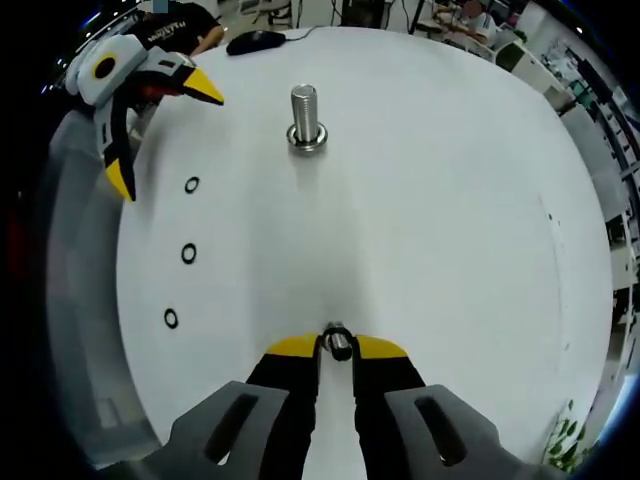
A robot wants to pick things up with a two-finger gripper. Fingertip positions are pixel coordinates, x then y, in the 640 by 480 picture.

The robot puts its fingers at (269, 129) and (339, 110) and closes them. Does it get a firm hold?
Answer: Yes

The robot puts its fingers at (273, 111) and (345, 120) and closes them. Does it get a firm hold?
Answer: Yes

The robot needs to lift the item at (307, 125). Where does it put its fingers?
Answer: [[284, 121], [326, 118]]

